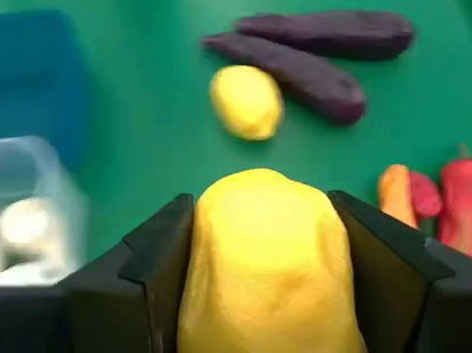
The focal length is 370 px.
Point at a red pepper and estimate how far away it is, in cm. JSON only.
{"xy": [471, 225], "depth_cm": 27.6}
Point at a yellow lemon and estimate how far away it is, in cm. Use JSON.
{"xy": [268, 297], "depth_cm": 7.4}
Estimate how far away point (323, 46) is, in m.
0.360
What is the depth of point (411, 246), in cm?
7.1
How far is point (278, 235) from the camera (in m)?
0.080
